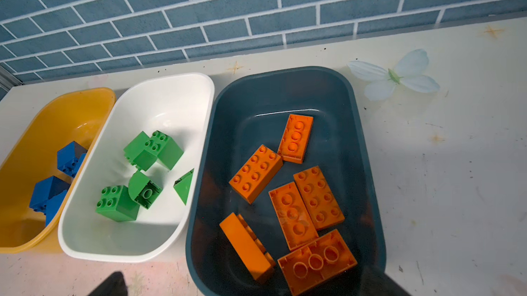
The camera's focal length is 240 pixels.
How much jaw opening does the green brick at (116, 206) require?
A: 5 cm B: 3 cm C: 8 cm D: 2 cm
A
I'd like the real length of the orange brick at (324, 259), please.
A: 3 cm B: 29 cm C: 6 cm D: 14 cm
C
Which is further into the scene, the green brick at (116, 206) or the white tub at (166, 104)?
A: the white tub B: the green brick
A
